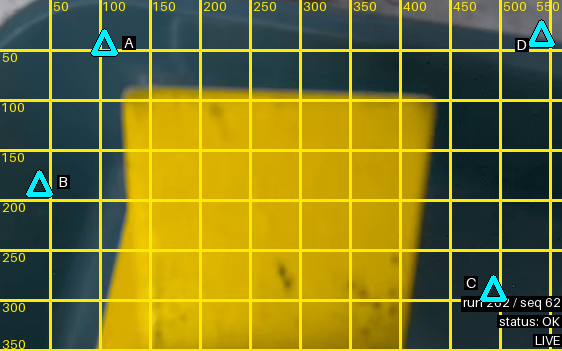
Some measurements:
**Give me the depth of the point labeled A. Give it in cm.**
13 centimeters.

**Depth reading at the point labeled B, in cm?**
15 centimeters.

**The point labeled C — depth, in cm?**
14 centimeters.

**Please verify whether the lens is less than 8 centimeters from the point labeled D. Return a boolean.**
False

